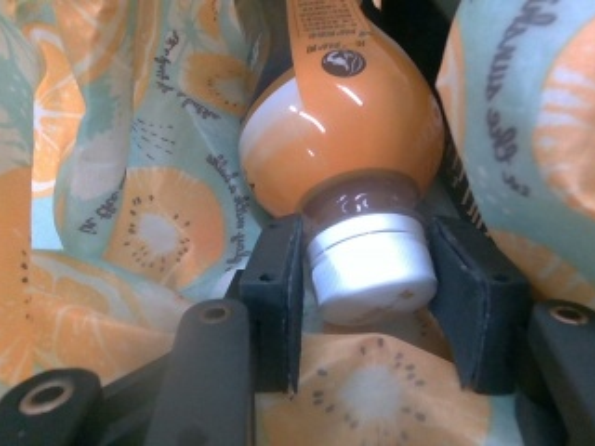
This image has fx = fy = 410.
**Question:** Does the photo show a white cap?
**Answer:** Yep

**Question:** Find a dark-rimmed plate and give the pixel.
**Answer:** Not in view

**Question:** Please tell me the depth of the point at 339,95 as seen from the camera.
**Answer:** 122 mm

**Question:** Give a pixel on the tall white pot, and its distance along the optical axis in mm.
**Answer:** Not visible

